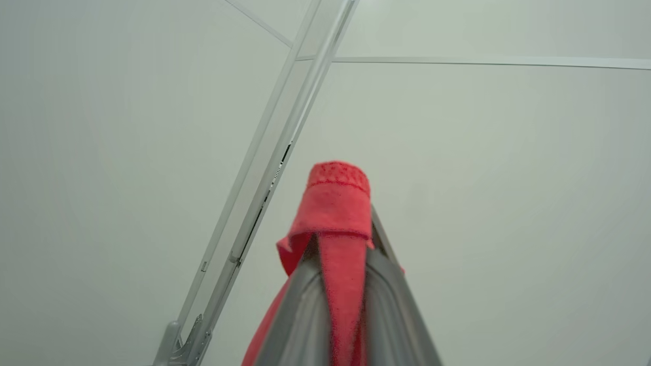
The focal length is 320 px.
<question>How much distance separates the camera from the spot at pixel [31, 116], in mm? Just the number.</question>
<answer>598</answer>
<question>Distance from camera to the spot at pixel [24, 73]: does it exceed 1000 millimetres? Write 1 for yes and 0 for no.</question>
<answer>0</answer>
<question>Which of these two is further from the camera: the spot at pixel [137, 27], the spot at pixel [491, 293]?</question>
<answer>spot at pixel [137, 27]</answer>
